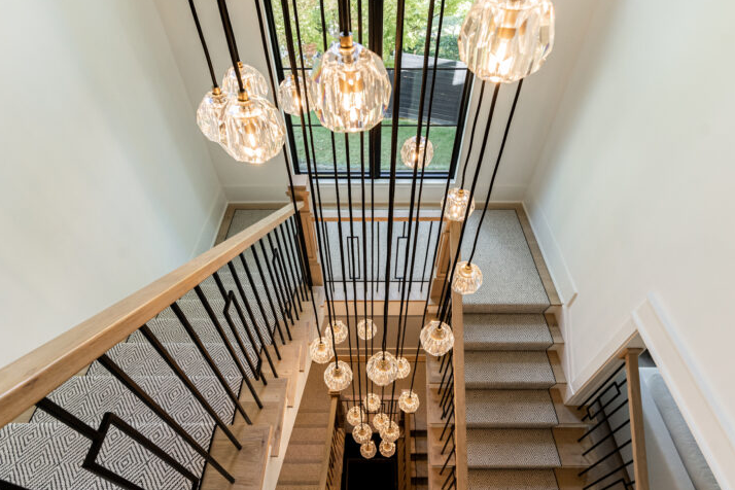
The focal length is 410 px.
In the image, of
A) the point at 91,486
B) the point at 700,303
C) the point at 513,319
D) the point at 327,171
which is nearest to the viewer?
the point at 91,486

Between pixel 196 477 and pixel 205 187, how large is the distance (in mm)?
3258

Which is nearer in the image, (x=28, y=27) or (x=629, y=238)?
(x=28, y=27)

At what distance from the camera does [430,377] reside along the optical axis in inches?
137

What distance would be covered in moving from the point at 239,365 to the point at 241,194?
3.32 m

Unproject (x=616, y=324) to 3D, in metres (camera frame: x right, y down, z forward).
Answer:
(1.57, 0.50, 2.59)

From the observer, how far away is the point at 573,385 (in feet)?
10.5

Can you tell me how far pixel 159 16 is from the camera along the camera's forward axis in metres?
3.25

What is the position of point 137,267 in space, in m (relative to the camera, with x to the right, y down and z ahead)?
(-1.64, 0.16, 2.93)

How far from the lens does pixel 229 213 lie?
461cm

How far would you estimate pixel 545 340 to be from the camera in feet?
11.4

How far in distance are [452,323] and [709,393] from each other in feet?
4.04

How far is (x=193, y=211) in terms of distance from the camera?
3.84 m

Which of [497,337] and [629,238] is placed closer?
[629,238]

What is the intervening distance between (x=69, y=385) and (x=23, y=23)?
1.83 m

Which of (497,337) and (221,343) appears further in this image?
(497,337)

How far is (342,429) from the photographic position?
15.9 ft

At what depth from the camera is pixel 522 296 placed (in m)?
3.61

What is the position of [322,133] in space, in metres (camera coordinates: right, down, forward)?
(-0.47, -1.19, 4.33)

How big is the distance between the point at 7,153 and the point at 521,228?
4.10 m

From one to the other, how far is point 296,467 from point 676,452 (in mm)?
3385

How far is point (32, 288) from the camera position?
203 centimetres

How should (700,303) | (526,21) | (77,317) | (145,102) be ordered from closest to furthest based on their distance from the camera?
1. (526,21)
2. (700,303)
3. (77,317)
4. (145,102)
